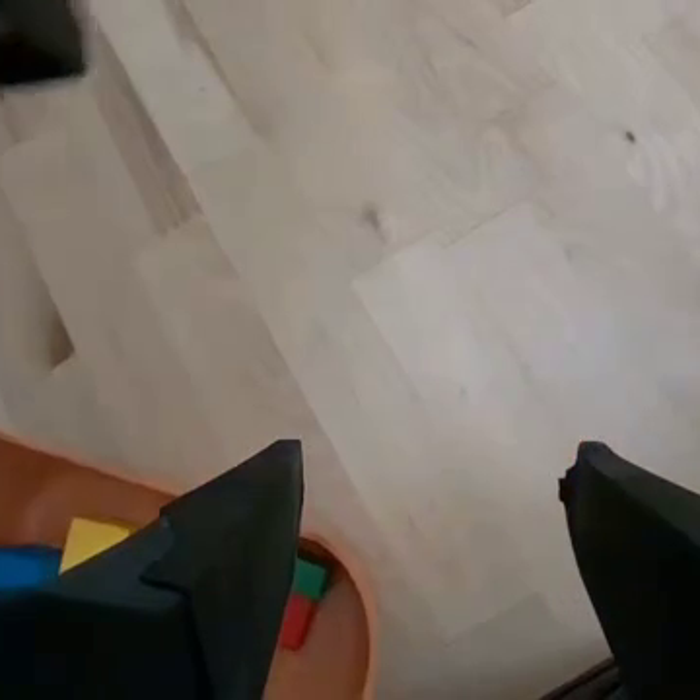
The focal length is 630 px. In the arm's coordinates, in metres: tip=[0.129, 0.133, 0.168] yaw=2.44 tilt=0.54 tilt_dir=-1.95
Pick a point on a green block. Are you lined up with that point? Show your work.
Green block: pixel (310, 572)
Going straight down, the gripper lands at: (481, 454)
Error right in the image ≈ -0.071 m
Error up in the image ≈ -0.048 m
Image right, in the arm's axes = (cos(yaw), sin(yaw)) = (cos(2.44), sin(2.44)) = (-0.764, 0.645)
Image up, in the arm's axes = (-sin(yaw), cos(yaw)) = (-0.645, -0.764)
Move = error right × image right + error up × image up = -0.071 × (-0.764, 0.645) + (-0.048) × (-0.645, -0.764) = (0.085, -0.009) m
New position = tip + move = (0.129, 0.133) + (0.085, -0.009) = (0.214, 0.124) m
Distance to move = √(0.085² + (-0.009)²) = 0.085 m
Lined up (within 0.02 m)? 0.085 ≥ 0.02, so no
